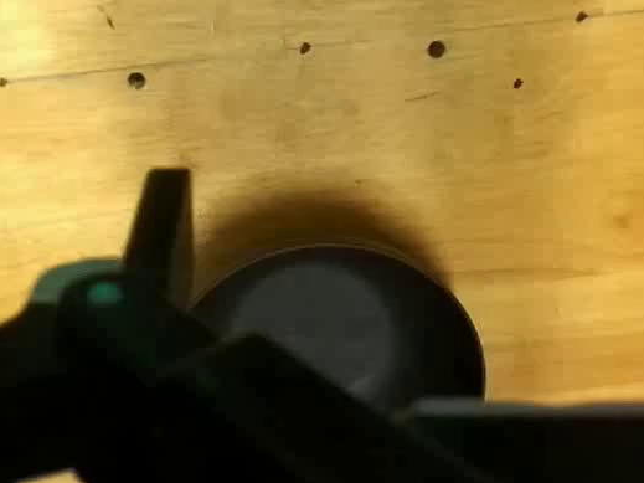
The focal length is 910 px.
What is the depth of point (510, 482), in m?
0.081
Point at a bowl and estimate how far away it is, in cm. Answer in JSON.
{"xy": [350, 313], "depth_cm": 53.4}
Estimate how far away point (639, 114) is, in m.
0.506
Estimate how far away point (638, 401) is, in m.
0.556
